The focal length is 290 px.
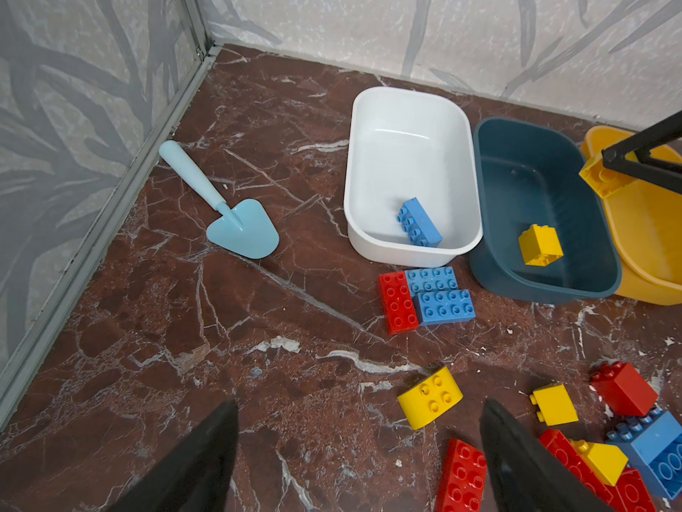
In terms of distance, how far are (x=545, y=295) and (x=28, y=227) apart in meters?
0.576

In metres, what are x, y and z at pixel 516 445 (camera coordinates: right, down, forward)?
(0.045, 0.045, 0.071)

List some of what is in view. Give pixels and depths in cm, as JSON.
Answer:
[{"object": "legos", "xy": [443, 306], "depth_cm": 32.2}, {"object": "containers", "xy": [407, 111], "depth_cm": 42.9}]

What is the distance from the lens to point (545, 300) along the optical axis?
0.324 metres

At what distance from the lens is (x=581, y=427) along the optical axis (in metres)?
0.294

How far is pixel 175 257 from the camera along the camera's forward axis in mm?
346

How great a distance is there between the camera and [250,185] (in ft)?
1.302

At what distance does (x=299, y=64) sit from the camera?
519 mm

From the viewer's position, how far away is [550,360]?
32.3cm

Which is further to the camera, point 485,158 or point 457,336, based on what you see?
point 485,158

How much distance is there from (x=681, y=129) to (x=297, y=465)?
39.5cm

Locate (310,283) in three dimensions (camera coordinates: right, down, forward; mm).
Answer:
(-36, 30, 344)

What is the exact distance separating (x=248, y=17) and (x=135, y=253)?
0.439 metres

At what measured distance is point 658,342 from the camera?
340mm

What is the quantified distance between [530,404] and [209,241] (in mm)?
407

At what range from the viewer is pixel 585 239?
1.151 ft

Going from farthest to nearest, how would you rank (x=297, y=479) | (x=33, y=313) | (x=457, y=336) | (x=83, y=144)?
(x=83, y=144) > (x=33, y=313) > (x=457, y=336) > (x=297, y=479)

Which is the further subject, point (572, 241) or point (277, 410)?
point (572, 241)
